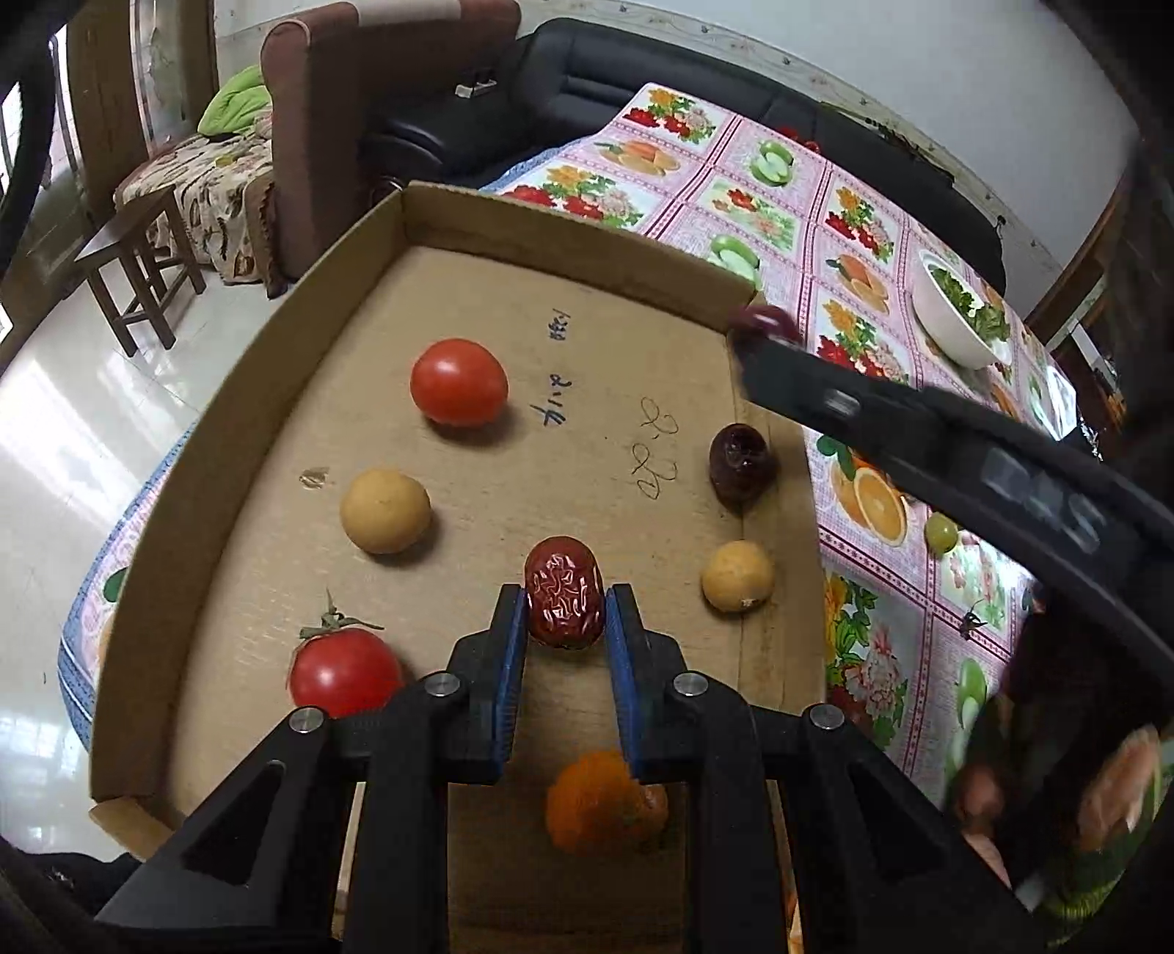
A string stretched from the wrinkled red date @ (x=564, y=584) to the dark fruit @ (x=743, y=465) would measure 4 inches.
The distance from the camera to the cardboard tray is 5 inches.
